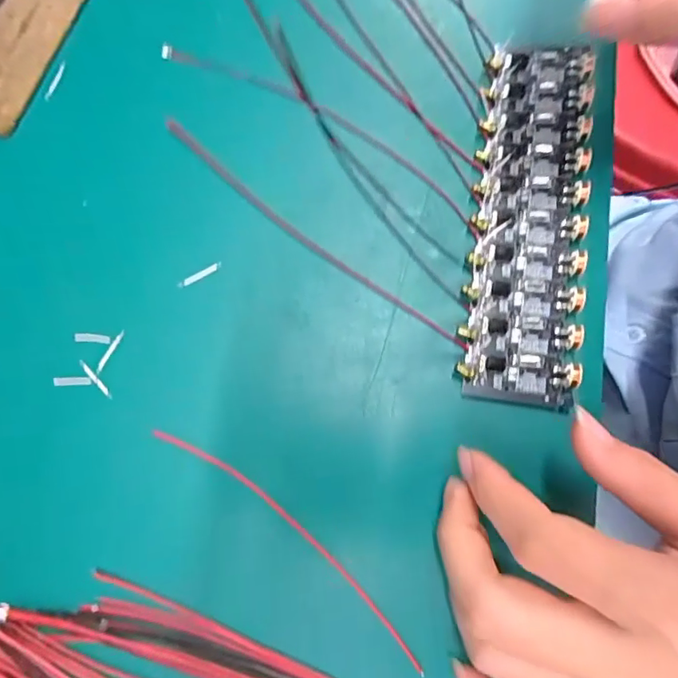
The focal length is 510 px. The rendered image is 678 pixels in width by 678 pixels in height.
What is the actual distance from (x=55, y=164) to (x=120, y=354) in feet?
0.307

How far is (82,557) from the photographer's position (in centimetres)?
17.8

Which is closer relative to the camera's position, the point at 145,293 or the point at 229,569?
the point at 229,569

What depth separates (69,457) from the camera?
0.191 metres

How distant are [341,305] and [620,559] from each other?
132 millimetres

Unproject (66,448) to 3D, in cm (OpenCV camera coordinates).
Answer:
(-10.3, 4.3, 19.2)

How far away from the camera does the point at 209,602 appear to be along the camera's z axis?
173 mm

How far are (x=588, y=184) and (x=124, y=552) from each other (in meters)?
0.232

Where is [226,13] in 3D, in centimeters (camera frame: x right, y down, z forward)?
(-5.2, -15.1, 25.9)

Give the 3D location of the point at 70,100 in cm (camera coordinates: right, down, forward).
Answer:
(-11.8, -10.3, 24.0)

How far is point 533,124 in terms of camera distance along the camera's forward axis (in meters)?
0.229

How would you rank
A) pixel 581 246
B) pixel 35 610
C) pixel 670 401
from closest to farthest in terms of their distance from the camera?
pixel 35 610, pixel 581 246, pixel 670 401

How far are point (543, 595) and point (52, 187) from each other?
0.247m

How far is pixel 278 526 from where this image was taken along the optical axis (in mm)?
183

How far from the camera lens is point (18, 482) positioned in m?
0.188

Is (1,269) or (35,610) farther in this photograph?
(1,269)

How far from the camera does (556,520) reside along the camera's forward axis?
14.0 cm

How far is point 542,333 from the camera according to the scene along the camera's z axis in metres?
0.199

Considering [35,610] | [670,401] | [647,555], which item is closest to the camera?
[647,555]

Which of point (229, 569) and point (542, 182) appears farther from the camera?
point (542, 182)

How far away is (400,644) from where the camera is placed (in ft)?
0.544

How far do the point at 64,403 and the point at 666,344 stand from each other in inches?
12.39

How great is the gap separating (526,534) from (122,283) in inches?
7.08
